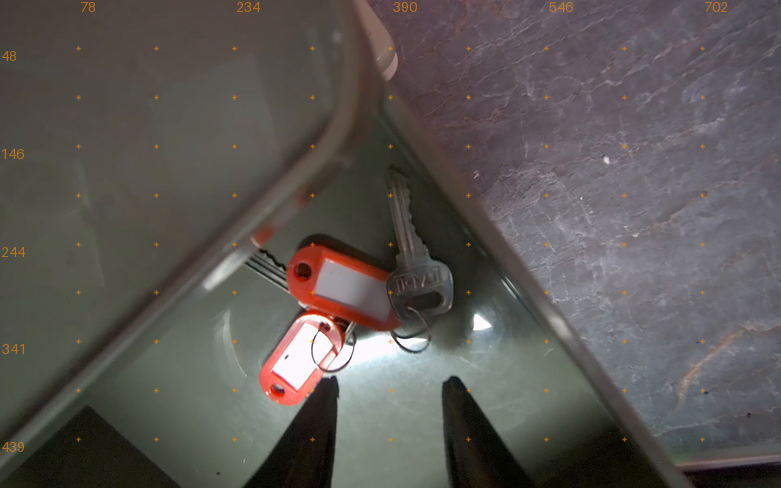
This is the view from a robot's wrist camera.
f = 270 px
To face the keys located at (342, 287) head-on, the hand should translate 1.7 cm to the left and 2.5 cm up.
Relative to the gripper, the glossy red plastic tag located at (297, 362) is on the left.
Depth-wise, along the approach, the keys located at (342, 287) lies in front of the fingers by 2.3 cm.
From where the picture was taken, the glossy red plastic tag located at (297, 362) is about 11.5 cm away.
